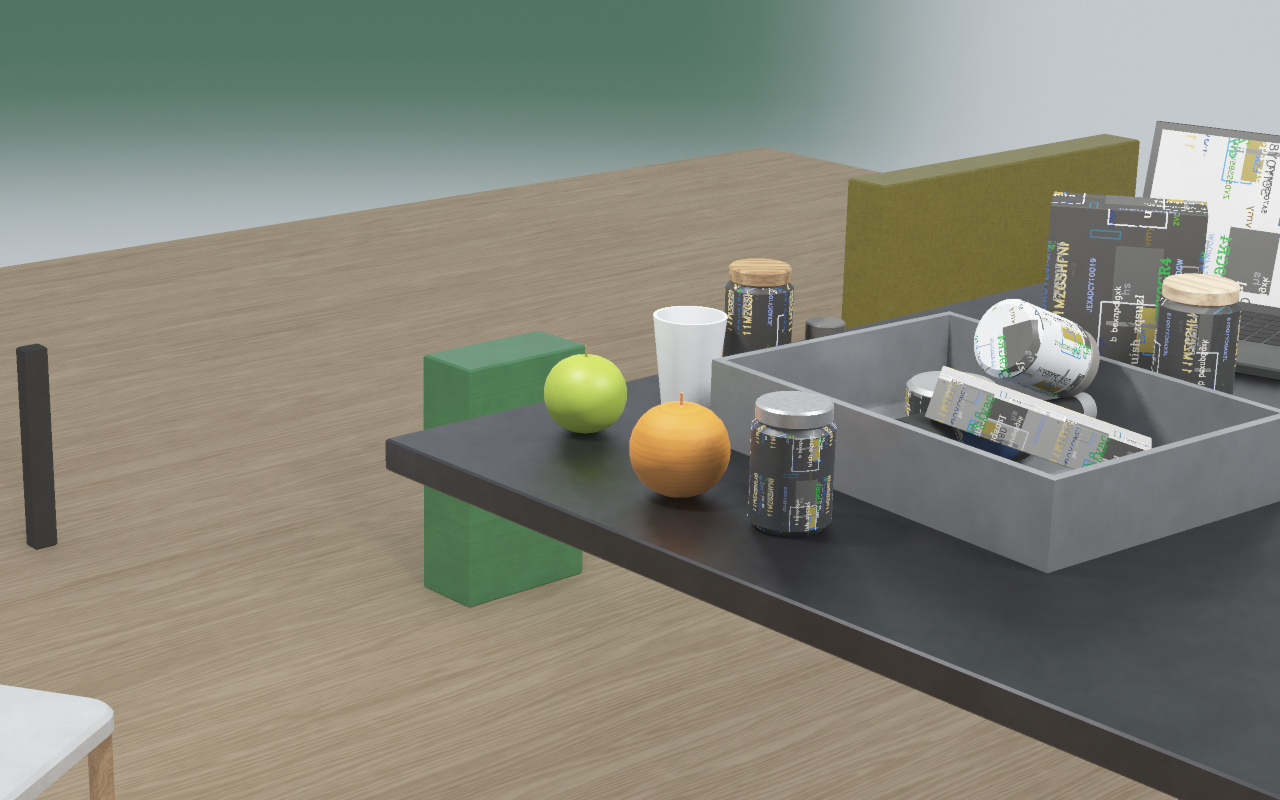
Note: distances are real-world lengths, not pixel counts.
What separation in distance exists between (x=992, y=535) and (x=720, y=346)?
40.1 cm

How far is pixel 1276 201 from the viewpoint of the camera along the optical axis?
8.245 ft

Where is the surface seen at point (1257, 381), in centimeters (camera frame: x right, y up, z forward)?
(61.1, 1.8, 230.7)

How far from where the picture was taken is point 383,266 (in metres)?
6.591

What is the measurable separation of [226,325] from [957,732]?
9.237 ft

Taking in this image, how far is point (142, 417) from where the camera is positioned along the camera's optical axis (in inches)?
204.53

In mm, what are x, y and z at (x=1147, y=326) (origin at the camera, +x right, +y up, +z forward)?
(470, 68, 2160)

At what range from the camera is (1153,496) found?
6.066 ft

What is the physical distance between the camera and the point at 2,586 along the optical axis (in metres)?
4.215

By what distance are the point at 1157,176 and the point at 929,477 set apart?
84.6cm

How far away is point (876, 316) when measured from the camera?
481.5 cm

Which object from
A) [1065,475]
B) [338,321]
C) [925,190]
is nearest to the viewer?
[1065,475]

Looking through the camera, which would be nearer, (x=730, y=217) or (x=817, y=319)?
(x=817, y=319)

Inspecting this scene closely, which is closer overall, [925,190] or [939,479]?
[939,479]

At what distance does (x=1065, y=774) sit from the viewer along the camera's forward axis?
11.760 feet

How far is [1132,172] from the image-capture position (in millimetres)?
5313

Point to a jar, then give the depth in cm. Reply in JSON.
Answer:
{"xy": [1036, 349], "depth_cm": 198.2}

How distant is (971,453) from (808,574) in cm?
17.0
